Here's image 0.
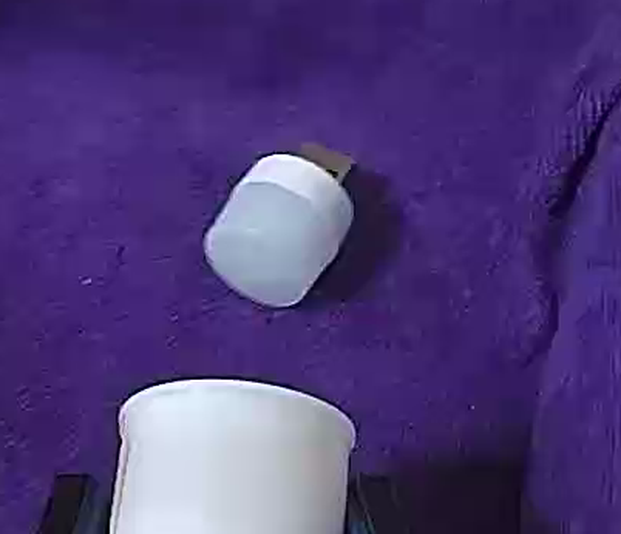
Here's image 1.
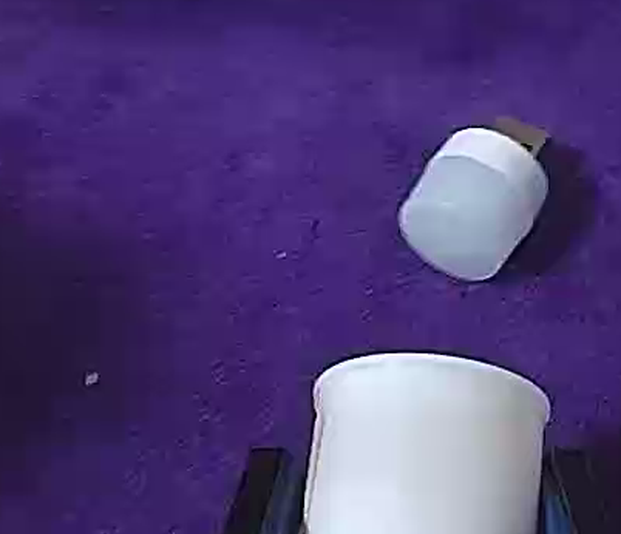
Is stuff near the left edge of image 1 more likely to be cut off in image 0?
Yes.
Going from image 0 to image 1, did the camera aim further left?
Yes.
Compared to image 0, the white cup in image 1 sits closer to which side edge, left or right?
Right.
